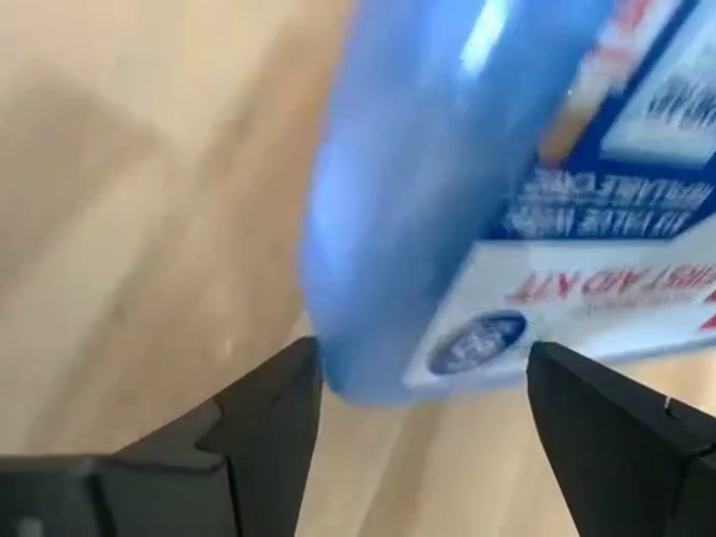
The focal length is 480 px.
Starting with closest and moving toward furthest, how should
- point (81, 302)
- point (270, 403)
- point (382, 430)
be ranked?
point (270, 403) < point (81, 302) < point (382, 430)

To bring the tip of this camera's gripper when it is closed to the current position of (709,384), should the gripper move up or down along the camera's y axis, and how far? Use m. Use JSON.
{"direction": "down", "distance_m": 0.033}

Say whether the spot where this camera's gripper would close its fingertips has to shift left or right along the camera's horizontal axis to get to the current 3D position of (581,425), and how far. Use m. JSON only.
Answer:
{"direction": "right", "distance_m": 0.022}

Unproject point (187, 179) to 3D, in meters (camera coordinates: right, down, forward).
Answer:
(-0.045, -0.023, 0.130)

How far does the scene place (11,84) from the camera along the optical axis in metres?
0.12

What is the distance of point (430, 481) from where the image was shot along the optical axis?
15.3 cm

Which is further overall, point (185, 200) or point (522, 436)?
point (522, 436)

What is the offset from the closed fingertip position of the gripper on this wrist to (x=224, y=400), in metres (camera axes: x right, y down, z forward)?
(-0.036, 0.000, -0.034)

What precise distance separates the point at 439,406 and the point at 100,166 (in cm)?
11.9

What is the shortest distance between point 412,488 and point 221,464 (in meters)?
0.11

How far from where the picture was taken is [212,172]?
5.21 inches

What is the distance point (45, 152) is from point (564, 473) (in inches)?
5.24

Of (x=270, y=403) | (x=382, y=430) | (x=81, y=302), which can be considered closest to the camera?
(x=270, y=403)

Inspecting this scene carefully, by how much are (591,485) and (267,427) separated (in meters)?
0.05

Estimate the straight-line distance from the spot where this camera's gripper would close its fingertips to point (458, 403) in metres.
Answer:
0.06

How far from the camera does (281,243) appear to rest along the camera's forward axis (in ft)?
0.46

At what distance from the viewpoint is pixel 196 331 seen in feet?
0.42

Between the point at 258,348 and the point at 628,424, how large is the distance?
95mm

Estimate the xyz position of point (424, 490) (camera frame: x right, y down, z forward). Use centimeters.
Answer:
(2.1, 7.1, 15.1)

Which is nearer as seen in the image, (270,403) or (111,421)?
(270,403)

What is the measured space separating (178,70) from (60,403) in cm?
8.8

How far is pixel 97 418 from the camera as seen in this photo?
119 mm

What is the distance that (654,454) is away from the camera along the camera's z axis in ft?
0.20

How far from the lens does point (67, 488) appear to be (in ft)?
0.12

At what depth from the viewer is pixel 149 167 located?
0.414ft

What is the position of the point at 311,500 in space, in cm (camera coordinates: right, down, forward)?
(-1.3, 6.6, 13.7)

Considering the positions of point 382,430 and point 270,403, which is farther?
point 382,430
